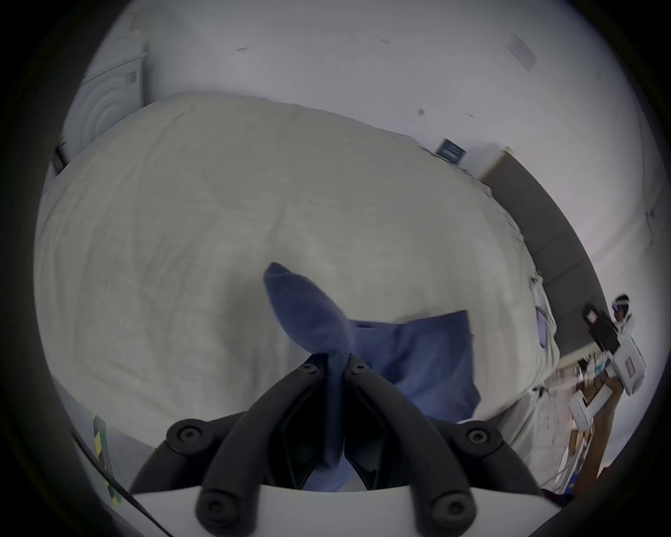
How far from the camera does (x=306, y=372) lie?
8.7 cm

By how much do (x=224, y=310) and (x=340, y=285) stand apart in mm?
166

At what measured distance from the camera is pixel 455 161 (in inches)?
38.74

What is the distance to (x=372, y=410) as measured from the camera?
0.062m

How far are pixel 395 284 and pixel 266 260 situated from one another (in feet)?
0.698

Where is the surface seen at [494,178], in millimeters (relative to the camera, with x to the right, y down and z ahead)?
(951, -547, 856)

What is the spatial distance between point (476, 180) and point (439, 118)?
42.9 centimetres

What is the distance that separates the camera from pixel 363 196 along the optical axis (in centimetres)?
41.9

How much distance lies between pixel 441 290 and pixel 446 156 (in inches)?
41.75

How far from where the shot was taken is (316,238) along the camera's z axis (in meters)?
0.321

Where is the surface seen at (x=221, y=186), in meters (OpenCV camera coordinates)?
(-0.216, -0.156, 0.311)

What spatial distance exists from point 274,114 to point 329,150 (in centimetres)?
32.0

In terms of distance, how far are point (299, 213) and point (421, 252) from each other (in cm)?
25.9

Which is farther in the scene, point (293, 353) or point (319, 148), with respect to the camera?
point (319, 148)

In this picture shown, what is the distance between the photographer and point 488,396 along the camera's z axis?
281 mm

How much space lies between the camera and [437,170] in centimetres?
71.8

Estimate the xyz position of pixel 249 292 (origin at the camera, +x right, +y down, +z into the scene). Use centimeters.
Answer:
(-11.4, 3.1, 24.4)

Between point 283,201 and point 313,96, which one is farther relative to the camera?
point 313,96

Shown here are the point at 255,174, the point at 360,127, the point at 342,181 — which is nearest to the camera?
the point at 255,174

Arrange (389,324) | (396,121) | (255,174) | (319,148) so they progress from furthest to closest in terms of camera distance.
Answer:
(396,121)
(319,148)
(255,174)
(389,324)

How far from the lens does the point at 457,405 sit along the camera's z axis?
9.08 inches

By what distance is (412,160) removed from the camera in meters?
0.668

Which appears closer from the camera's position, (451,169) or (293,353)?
(293,353)
